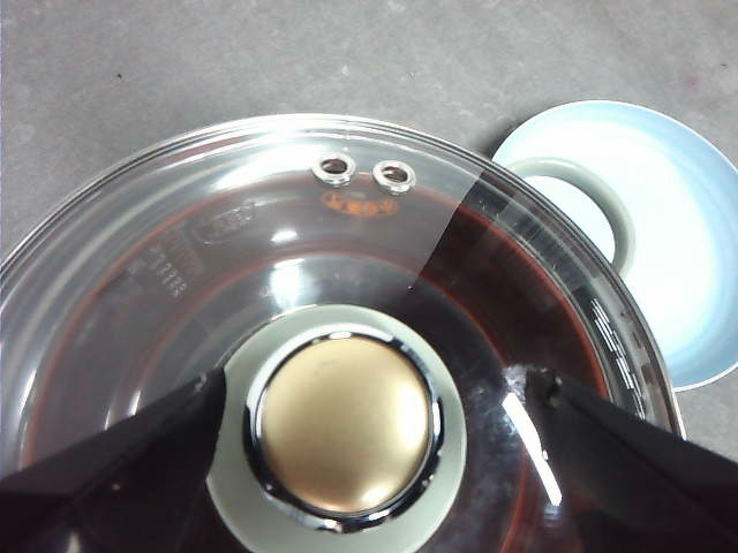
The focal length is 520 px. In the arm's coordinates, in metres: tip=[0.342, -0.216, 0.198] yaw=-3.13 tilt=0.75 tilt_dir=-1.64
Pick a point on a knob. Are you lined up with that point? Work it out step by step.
Knob: at (346, 425)
Where the gripper would land, going straight down: (377, 382)
Offset right in the picture ≈ -0.008 m
Offset up in the picture ≈ -0.012 m
Picture right, in the arm's axes = (cos(yaw), sin(yaw)) = (cos(-3.13), sin(-3.13)) = (-1.000, -0.012)
Picture up, in the arm's axes = (-sin(yaw), cos(yaw)) = (0.012, -1.000)
Move = offset right × picture right + offset up × picture up = -0.008 × (-1.000, -0.012) + (-0.012) × (0.012, -1.000) = (0.008, 0.012) m
Target = tip + move = (0.342, -0.216) + (0.008, 0.012) = (0.350, -0.204) m
Distance to move = √(0.008² + 0.012²) = 0.014 m
Lined up (within 0.02 m)? 0.014 < 0.02, so yes
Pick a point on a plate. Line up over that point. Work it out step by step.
Plate: at (645, 230)
Where the gripper would land, going straight down: (377, 382)
Offset right in the picture ≈ 0.200 m
Offset up in the picture ≈ 0.142 m
Picture right, in the arm's axes = (cos(yaw), sin(yaw)) = (cos(-3.13), sin(-3.13)) = (-1.000, -0.012)
Picture up, in the arm's axes = (-sin(yaw), cos(yaw)) = (0.012, -1.000)
Move = offset right × picture right + offset up × picture up = 0.200 × (-1.000, -0.012) + 0.142 × (0.012, -1.000) = (-0.198, -0.144) m
Target = tip + move = (0.342, -0.216) + (-0.198, -0.144) = (0.144, -0.360) m
Distance to move = √((-0.198)² + (-0.144)²) = 0.245 m
Lined up before the move (within 0.02 m)? 0.245 ≥ 0.02, so no
